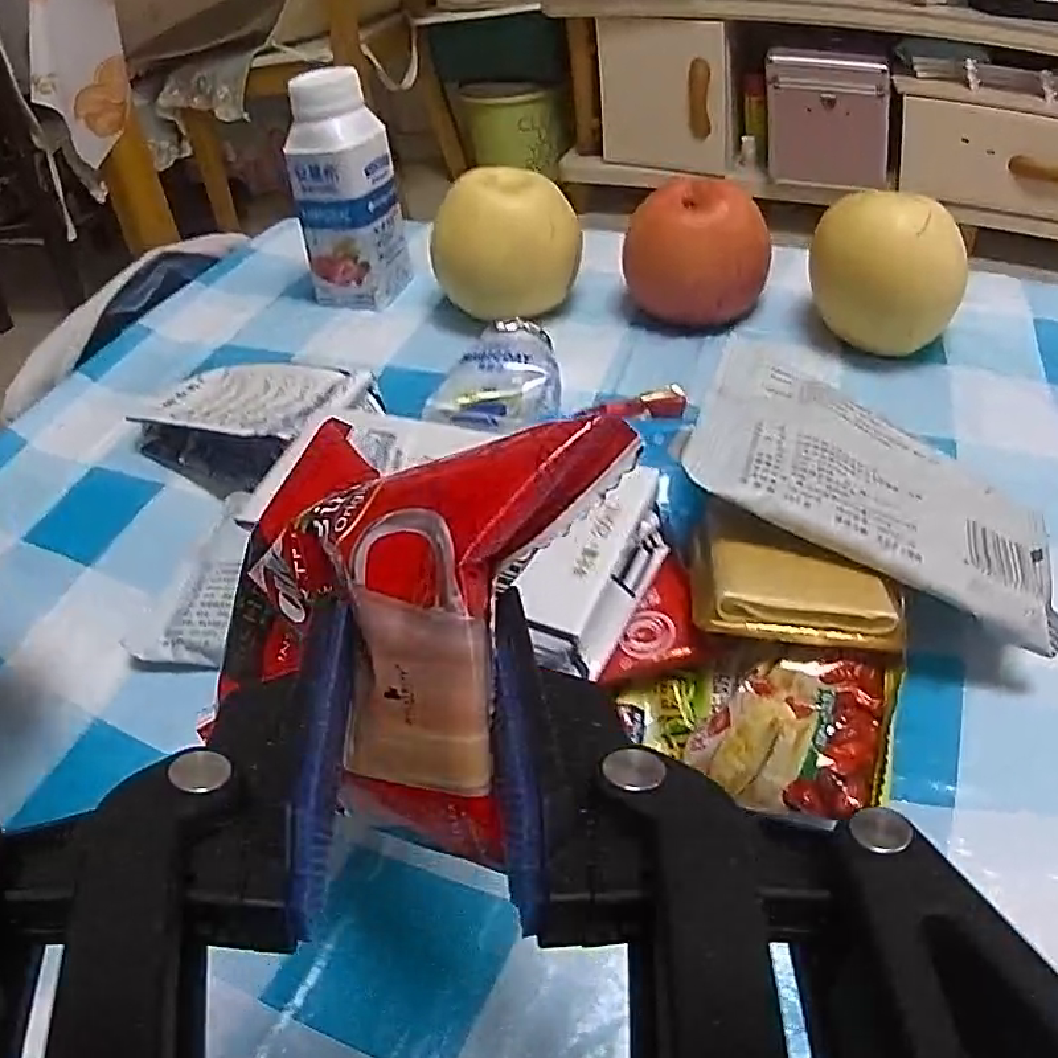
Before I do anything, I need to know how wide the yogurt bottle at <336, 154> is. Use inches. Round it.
2 in
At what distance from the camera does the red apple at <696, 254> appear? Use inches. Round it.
14 in
